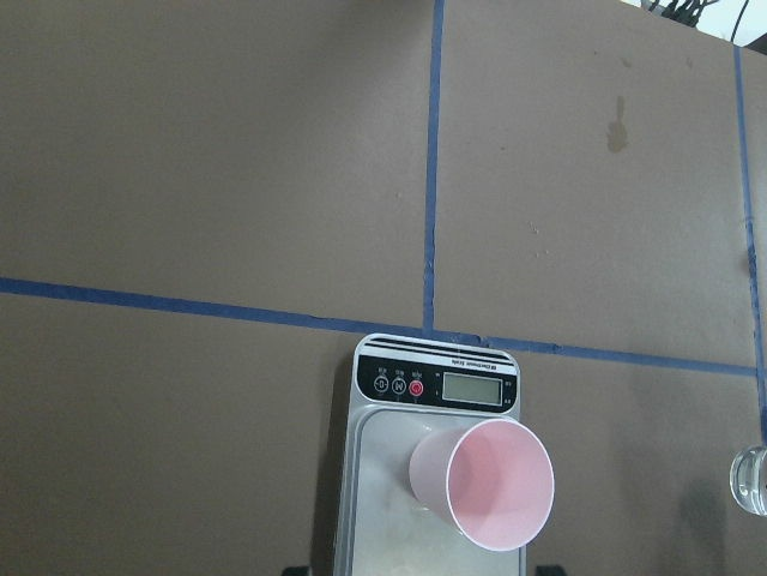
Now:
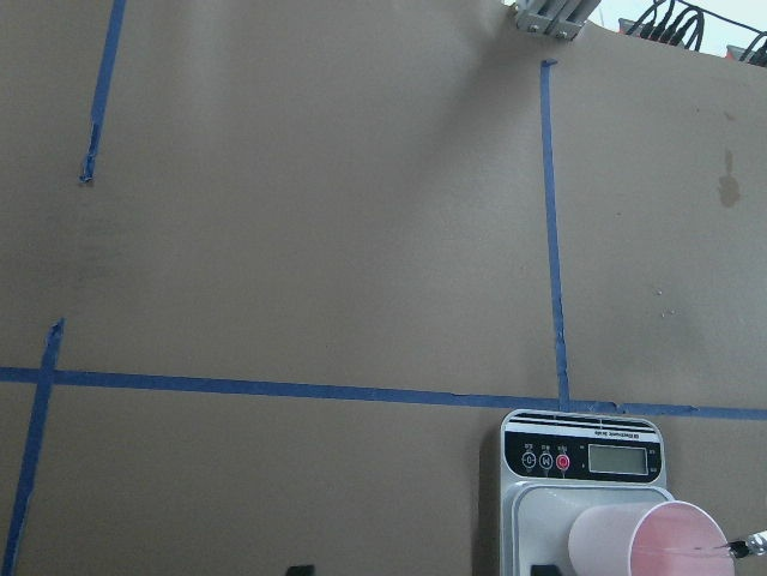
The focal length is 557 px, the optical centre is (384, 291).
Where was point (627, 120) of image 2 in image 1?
[522, 56]
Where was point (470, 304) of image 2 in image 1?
[338, 227]
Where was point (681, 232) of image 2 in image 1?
[564, 173]
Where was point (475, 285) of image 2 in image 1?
[345, 208]
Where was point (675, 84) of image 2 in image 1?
[575, 25]
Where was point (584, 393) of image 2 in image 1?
[449, 324]
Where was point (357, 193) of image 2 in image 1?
[223, 102]
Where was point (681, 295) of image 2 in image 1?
[557, 236]
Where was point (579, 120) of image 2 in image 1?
[472, 51]
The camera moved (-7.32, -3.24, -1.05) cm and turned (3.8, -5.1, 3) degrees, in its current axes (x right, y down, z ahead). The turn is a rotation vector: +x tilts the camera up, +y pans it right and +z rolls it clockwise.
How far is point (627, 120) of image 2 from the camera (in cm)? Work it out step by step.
In image 1: (522, 56)
Lens distortion: small
Without the rotation = (522, 56) rotated by (-3.8, 5.1, -3) degrees = (560, 85)
Disparity in x = 560 - 627 = -67 px
Pixels from centre = 560 - 384 = 176 px
Depth = (focal length × move right - pixels from centre × move ahead) / disparity = (557 × (-7.32) - 176 × (-1.05)) / (-67) = (-4077.24 - (-184.8)) / (-67) = -3892.44 / (-67) = 58.1 cm
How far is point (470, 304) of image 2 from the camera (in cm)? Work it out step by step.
In image 1: (338, 227)
Lens distortion: small
Without the rotation = (338, 227) rotated by (-3.8, 5.1, -3) degrees = (385, 266)
Disparity in x = 385 - 470 = -85 px
Pixels from centre = 385 - 384 = 1 px
Depth = (focal length × move right - pixels from centre × move ahead) / disparity = (557 × (-7.32) - 1 × (-1.05)) / (-85) = (-4077.24 - (-1.05)) / (-85) = -4076.19 / (-85) = 48.0 cm
